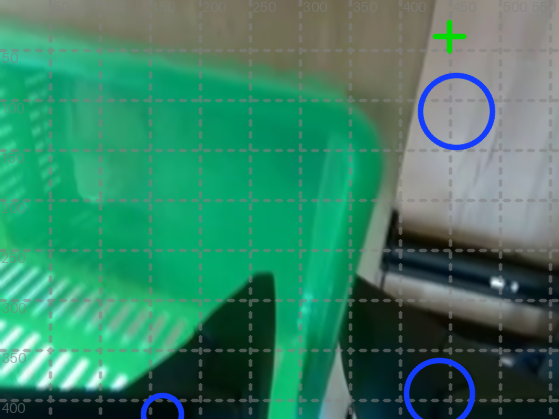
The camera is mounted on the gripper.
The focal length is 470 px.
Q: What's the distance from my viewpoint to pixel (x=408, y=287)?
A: 305 mm
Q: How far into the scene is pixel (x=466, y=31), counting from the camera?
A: 233 mm
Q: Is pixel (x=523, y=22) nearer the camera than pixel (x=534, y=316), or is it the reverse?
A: pixel (x=523, y=22)
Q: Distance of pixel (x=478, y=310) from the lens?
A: 296 mm
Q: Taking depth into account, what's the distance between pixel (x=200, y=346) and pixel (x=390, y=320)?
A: 32 mm
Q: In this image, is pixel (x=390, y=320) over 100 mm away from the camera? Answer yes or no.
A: no
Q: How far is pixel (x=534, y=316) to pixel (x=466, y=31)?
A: 169 mm
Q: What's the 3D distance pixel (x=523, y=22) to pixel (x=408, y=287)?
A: 164 mm
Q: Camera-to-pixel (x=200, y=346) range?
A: 69 mm
